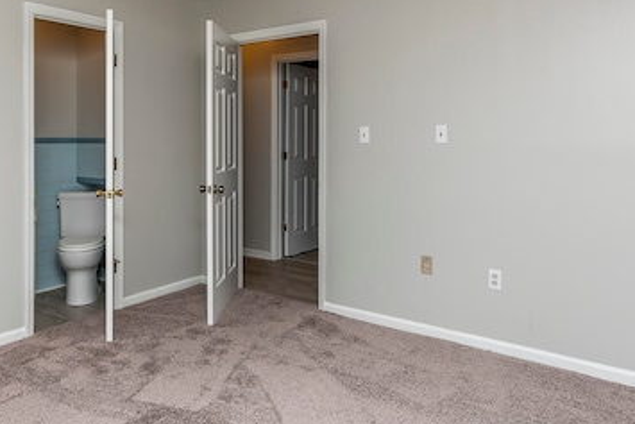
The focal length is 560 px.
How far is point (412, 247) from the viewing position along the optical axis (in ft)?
11.8

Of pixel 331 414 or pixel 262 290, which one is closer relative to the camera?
pixel 331 414

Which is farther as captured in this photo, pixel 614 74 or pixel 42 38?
pixel 42 38

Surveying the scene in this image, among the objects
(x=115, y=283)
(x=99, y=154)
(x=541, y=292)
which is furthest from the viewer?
(x=99, y=154)

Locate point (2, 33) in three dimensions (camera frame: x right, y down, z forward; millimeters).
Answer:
(-1835, -1038, 2997)

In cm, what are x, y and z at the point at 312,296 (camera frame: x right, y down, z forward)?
(-6, 63, 438)

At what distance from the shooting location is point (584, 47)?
293 cm

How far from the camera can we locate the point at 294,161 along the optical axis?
5.79 m

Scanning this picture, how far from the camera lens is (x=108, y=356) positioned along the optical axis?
3069mm

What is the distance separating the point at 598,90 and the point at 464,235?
1061 mm

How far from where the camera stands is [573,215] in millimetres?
3070

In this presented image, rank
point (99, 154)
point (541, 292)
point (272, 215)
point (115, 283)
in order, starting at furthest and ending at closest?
point (272, 215) → point (99, 154) → point (115, 283) → point (541, 292)

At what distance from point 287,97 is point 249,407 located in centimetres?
365

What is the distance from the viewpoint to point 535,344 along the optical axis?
3260mm

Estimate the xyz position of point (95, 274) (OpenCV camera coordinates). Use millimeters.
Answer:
(-1752, 483, 4321)

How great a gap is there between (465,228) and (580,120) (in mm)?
855

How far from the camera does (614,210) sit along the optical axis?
117 inches

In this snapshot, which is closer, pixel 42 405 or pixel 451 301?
pixel 42 405

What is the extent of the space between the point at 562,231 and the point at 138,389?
2.31m

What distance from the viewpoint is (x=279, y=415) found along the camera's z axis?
253 centimetres

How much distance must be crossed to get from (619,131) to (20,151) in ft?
10.8

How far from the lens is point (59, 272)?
4.54m

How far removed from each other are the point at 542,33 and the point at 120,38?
106 inches
